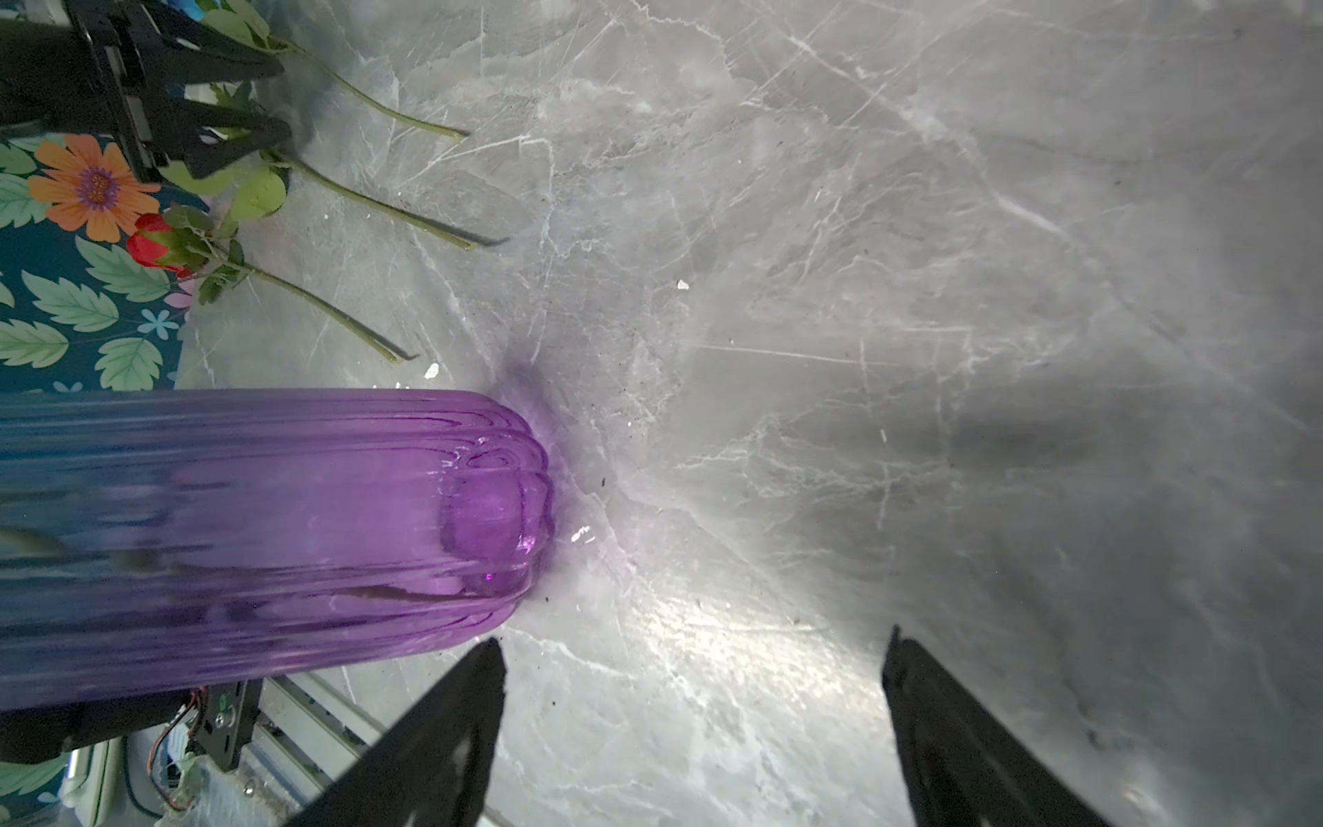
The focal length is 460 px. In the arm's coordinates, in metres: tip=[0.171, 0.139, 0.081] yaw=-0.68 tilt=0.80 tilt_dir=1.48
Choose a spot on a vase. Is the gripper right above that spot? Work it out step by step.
Vase: pixel (231, 535)
Spot straight below the gripper: (795, 598)
Gap right in the image ≈ -0.141 m
Gap up in the image ≈ 0.020 m
Image right, in the arm's axes = (cos(yaw), sin(yaw)) = (cos(-0.68), sin(-0.68)) = (0.778, -0.629)
Image up, in the arm's axes = (-sin(yaw), cos(yaw)) = (0.629, 0.778)
Move = gap right × image right + gap up × image up = -0.141 × (0.778, -0.629) + 0.020 × (0.629, 0.778) = (-0.097, 0.104) m
Goal = tip + move = (0.171, 0.139) + (-0.097, 0.104) = (0.074, 0.243) m
Length of the move = √((-0.097)² + 0.104²) = 0.142 m
Lined up (within 0.02 m)? 0.142 ≥ 0.02, so no
